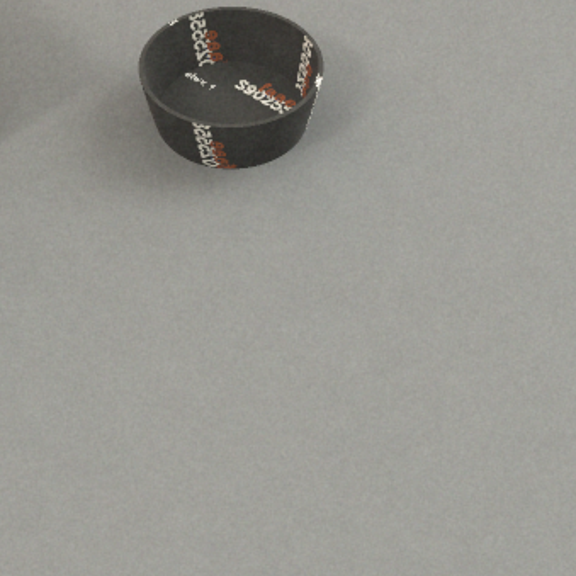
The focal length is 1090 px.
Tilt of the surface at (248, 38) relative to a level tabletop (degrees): 79
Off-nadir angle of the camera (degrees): 38
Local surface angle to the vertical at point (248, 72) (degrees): 89
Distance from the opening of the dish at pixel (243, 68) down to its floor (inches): 0.7
